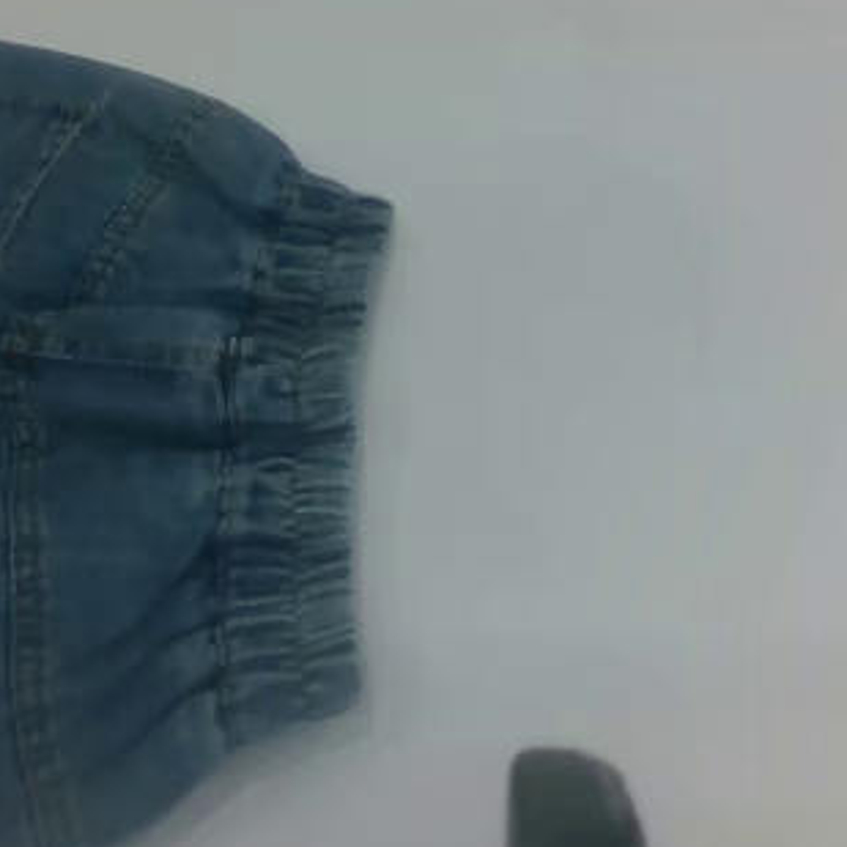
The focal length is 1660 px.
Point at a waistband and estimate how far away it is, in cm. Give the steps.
Pixel: (291, 486)
Edges: (227, 453), (353, 462)
Apparent size = √((353 − 227)² + (462 − 453)²) = 126 px
Actual size ≈ 4.0 cm
Distance from the camera = focal length × actual size / apparent size = 1660 × 4.0 / 126 = 52.7 cm
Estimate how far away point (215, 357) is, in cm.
55.3
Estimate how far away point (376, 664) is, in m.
0.489
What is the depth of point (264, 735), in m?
0.459
